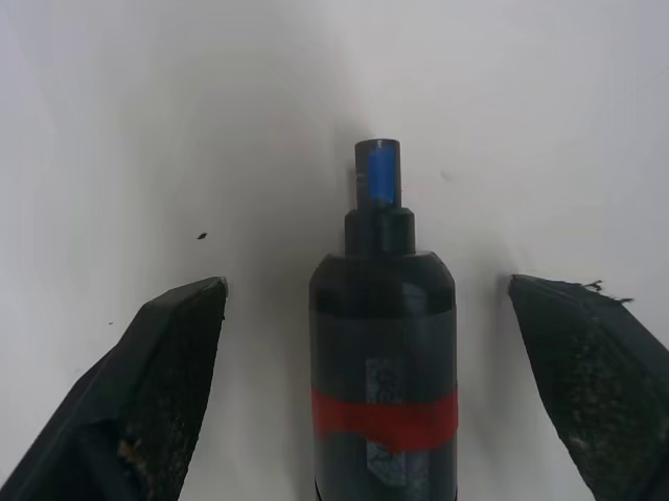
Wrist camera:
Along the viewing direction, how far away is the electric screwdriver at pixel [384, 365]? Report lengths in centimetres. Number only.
8.2
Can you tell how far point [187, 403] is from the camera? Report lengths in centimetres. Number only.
7.5
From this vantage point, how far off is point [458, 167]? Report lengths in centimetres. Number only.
10.6
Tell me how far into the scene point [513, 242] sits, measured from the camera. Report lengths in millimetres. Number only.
107
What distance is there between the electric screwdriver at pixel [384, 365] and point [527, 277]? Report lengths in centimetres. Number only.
4.3
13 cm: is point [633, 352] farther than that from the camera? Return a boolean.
false
